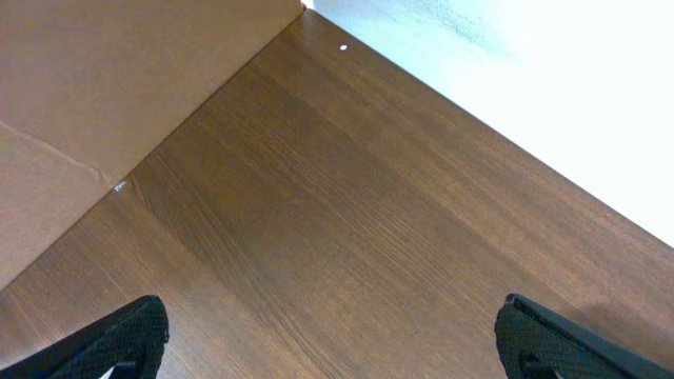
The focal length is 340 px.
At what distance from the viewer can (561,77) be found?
1.230 feet

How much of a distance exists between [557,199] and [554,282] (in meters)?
0.116

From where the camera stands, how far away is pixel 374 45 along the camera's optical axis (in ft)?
1.841

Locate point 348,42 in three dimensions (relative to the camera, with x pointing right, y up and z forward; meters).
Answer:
(0.016, 0.248, 0.571)

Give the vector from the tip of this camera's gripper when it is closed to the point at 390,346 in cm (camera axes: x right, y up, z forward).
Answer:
(6.5, -16.2, 33.0)

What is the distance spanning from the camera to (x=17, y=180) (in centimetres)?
39.3

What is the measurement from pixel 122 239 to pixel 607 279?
65.9 centimetres

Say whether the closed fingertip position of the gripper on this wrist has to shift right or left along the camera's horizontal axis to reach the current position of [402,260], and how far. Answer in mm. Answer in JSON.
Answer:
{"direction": "right", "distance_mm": 87}

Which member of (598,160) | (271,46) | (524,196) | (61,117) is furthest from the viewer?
(271,46)

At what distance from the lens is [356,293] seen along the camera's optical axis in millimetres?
446

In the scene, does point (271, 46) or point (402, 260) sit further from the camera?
point (271, 46)

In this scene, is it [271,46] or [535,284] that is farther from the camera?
[271,46]

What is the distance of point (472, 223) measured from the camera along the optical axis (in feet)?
1.543

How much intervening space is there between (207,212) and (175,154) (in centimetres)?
11.0

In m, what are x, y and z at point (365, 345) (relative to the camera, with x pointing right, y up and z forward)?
(0.034, -0.194, 0.427)

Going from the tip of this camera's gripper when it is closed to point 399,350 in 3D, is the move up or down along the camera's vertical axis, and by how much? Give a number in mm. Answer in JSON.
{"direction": "down", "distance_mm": 165}

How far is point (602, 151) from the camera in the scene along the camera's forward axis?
411mm

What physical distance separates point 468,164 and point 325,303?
28.1 centimetres

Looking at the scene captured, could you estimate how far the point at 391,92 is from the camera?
539mm

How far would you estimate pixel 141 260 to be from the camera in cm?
47.0

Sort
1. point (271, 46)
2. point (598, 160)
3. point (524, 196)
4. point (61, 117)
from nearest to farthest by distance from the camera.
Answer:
point (61, 117), point (598, 160), point (524, 196), point (271, 46)

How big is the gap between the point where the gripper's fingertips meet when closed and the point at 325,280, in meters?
0.368

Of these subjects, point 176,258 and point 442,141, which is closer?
point 176,258

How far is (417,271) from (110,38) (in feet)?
1.494

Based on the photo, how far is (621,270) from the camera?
1.460ft

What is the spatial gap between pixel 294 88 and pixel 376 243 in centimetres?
27.7

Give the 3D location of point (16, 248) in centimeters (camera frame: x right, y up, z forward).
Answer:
(-42.5, -7.7, 44.6)
